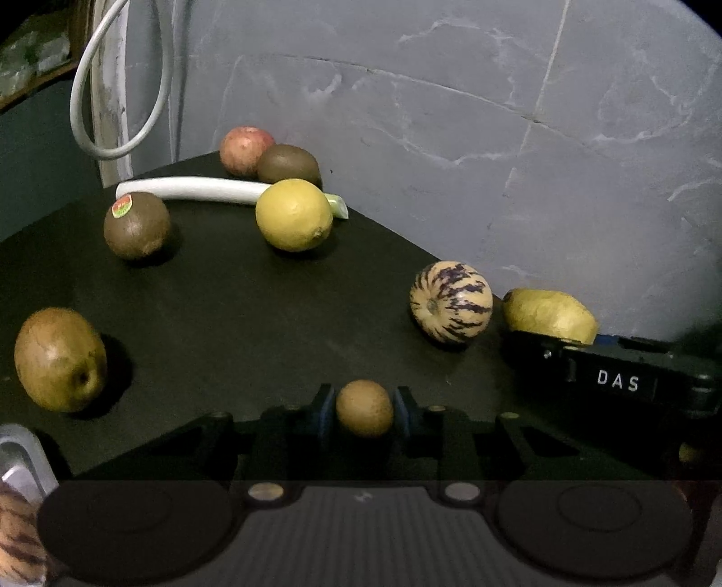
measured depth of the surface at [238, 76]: 13.3 inches.
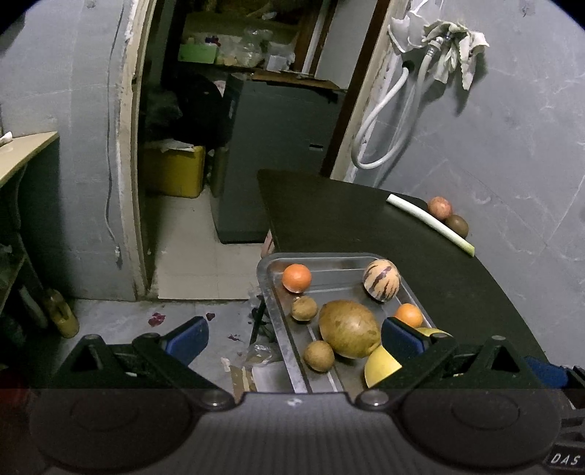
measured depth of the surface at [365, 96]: 30.0 inches.
